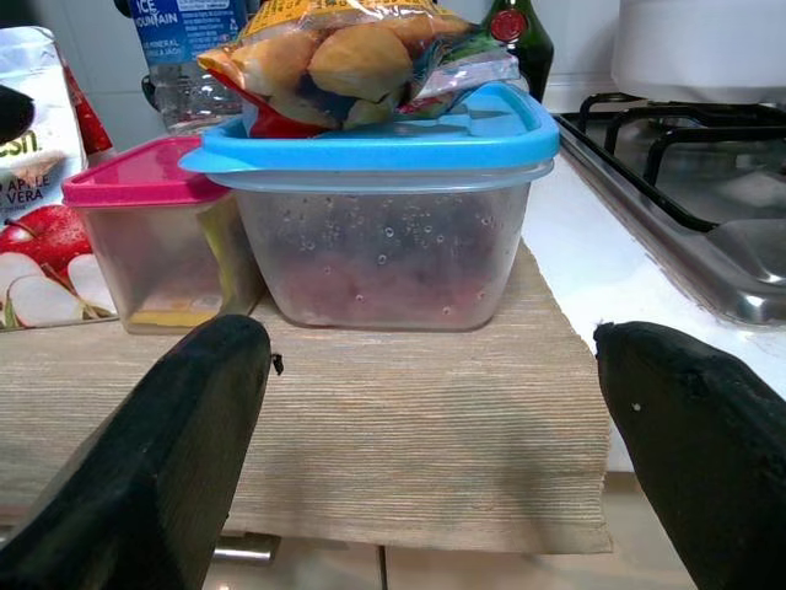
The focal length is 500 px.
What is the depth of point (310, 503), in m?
0.18
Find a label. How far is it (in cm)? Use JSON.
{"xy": [178, 30], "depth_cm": 27.2}
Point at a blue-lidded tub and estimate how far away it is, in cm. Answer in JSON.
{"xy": [383, 226], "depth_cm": 17.0}
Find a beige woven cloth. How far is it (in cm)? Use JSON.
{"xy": [443, 441], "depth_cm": 16.3}
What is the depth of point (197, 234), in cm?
18.6
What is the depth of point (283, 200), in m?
0.17
